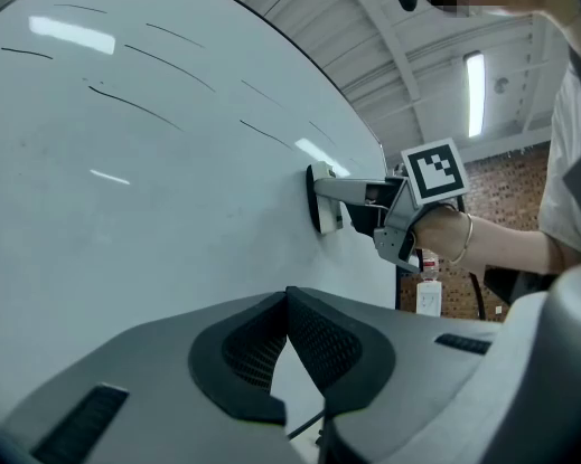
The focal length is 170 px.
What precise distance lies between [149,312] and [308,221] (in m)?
0.221

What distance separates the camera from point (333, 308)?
0.086 meters

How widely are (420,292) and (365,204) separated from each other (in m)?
2.537

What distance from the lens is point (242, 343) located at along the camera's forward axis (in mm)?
69

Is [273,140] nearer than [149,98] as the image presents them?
No

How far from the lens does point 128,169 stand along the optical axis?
0.099 metres

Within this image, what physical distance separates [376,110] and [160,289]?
230.4 cm

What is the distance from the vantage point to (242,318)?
7.6 centimetres

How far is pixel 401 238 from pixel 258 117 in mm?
247

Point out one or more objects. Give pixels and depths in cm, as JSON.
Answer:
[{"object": "eraser", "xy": [322, 202], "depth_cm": 24.4}]

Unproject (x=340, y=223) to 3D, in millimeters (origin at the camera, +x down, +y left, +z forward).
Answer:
(-14, -81, 267)

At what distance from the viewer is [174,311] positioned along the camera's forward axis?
121 millimetres

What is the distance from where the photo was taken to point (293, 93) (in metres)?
0.271

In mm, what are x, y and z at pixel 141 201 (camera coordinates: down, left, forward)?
(-22, 122, 108)

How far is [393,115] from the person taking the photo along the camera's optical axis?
1576 mm

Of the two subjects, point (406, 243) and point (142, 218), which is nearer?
point (142, 218)

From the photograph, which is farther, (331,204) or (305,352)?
(331,204)

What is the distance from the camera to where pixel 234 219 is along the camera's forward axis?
0.170 m
